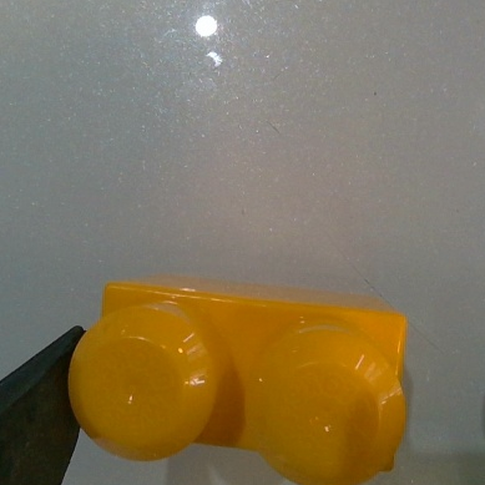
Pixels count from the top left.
**Question:** L/R offset to the small yellow-orange two-stud plastic block near 287,374 from the tips? Answer in a sentence.
**Answer:** The off-center distance of the small yellow-orange two-stud plastic block near 287,374 from the gripper centerline is 0.003 m left.

